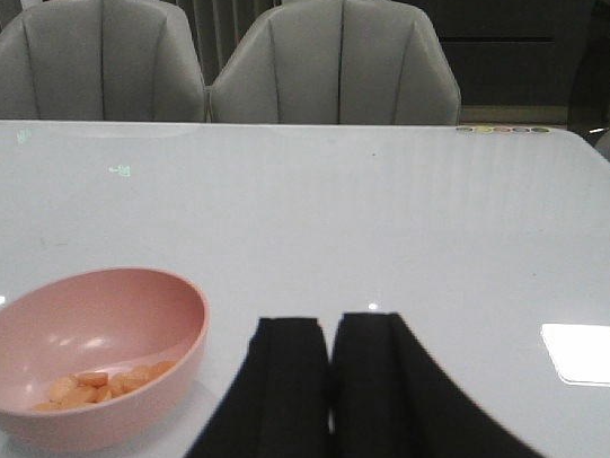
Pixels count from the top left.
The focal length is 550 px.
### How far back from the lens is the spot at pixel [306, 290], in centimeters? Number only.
44.7

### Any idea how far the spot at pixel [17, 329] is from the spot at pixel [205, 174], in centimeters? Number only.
36.6

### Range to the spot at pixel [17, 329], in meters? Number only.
0.343

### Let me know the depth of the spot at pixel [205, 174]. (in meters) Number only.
0.682

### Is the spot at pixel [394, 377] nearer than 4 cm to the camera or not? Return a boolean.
false

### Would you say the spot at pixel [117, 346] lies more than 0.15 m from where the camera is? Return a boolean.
true

